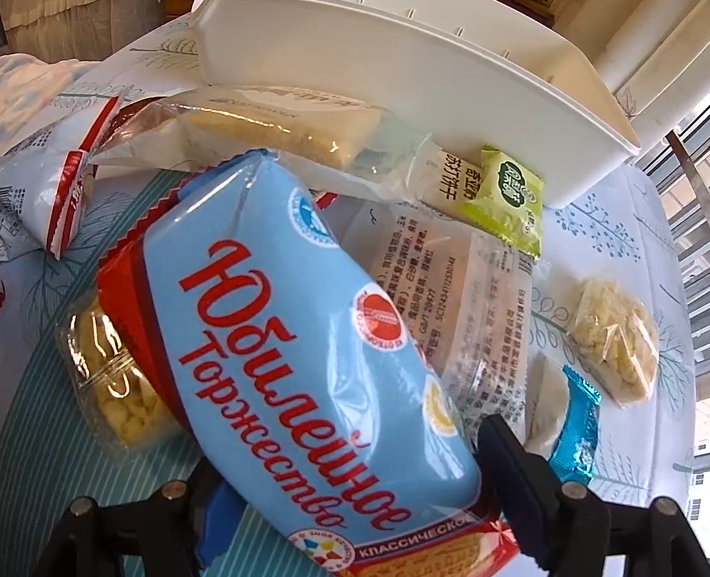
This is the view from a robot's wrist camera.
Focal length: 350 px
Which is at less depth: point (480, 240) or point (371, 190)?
point (371, 190)
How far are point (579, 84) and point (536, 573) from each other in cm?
39.8cm
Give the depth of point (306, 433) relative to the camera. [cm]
7.3cm
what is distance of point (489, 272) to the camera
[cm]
14.0cm
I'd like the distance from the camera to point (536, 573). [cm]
11.5cm
